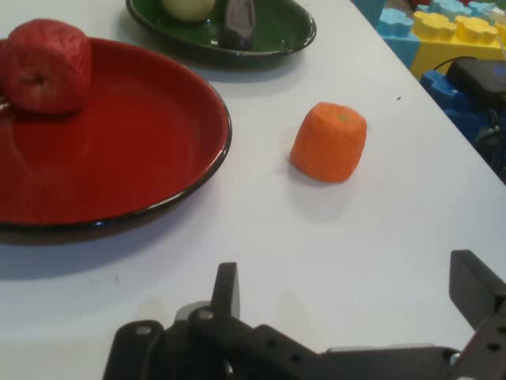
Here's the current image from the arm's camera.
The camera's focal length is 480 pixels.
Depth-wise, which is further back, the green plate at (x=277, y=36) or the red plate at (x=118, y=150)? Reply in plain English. Farther: the green plate
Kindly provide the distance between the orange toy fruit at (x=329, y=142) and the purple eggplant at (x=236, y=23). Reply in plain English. Roughly 21.6 centimetres.
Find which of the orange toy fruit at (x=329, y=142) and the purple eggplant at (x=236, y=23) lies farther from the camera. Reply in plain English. The purple eggplant sits farther back.
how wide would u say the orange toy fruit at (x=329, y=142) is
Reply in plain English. 5.8 centimetres, roughly.
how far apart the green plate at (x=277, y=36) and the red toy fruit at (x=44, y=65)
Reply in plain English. Around 31.7 centimetres, point to point.
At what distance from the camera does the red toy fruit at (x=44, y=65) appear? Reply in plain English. That's 37.0 centimetres.
